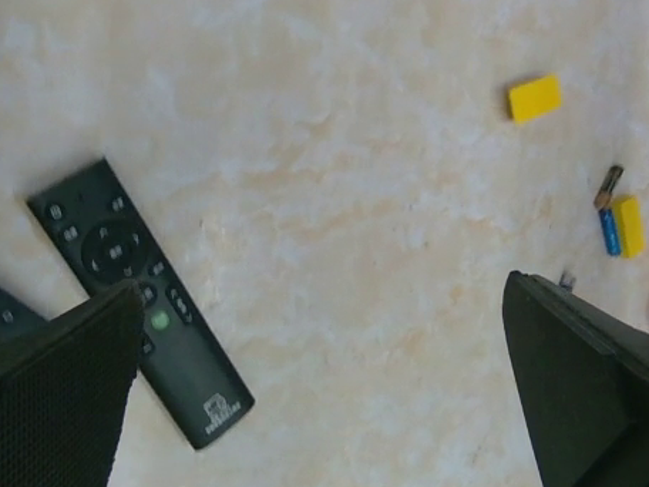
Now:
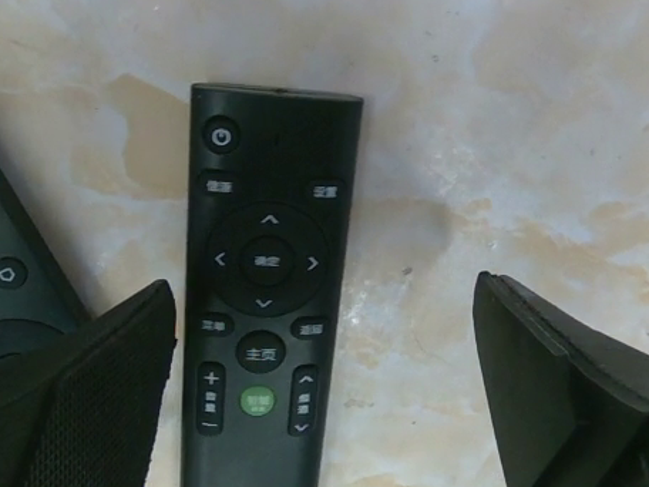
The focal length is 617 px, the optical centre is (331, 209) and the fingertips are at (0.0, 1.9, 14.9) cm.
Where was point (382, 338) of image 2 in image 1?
[208, 263]
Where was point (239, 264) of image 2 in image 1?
[104, 261]
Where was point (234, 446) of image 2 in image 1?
[165, 350]
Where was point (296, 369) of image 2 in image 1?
[166, 292]
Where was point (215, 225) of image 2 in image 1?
[81, 252]
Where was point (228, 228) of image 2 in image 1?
[88, 249]
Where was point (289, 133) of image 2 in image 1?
[83, 190]
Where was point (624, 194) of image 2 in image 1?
[277, 138]
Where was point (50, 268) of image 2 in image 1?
[25, 305]
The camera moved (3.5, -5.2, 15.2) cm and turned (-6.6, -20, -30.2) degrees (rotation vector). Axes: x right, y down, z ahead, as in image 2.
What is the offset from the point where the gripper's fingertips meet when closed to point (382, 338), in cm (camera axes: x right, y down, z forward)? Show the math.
In image 1: (208, 263)
Lens distortion: small
Without the rotation = (208, 263) rotated by (6.6, 20, 30.2) degrees = (424, 181)
Parallax in y = 181 - 338 = -157 px
Pixels from centre = 181 - 209 = -28 px
Depth = (focal length · move down - pixels from centre · move ahead) / parallax = (617 · (-5.2) - (-28) · 15.2) / (-157) = (-3208.4 - (-425.6)) / (-157) = -2782.8 / (-157) = 17.7 cm
Right of the camera = (x - centre x) · depth / focal length = (382 - 331) · 17.7 / 617 = 1.5 cm
Down from the camera = (y - centre y) · depth / focal length = (338 - 209) · 17.7 / 617 = 3.7 cm
From the fingertips = (right, down, depth) - fingertips = (1.5, 3.7, 17.7) - (0.0, 1.9, 14.9) = (1.5, 1.8, 2.8) cm
Would the fingertips close on that exact spot? no
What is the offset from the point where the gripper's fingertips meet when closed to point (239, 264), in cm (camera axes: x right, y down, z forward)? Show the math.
In image 1: (104, 261)
Lens distortion: small
Without the rotation = (104, 261) rotated by (6.6, 20, 30.2) degrees = (342, 131)
Parallax in y = 131 - 264 = -133 px
Pixels from centre = 131 - 209 = -78 px
Depth = (focal length · move down - pixels from centre · move ahead) / parallax = (617 · (-5.2) - (-78) · 15.2) / (-133) = (-3208.4 - (-1185.6)) / (-133) = -2022.8 / (-133) = 15.2 cm
Right of the camera = (x - centre x) · depth / focal length = (239 - 331) · 15.2 / 617 = -2.3 cm
Down from the camera = (y - centre y) · depth / focal length = (264 - 209) · 15.2 / 617 = 1.4 cm
From the fingertips = (right, down, depth) - fingertips = (-2.3, 1.4, 15.2) - (0.0, 1.9, 14.9) = (-2.3, -0.5, 0.3) cm
Would the fingertips close on that exact spot? maybe
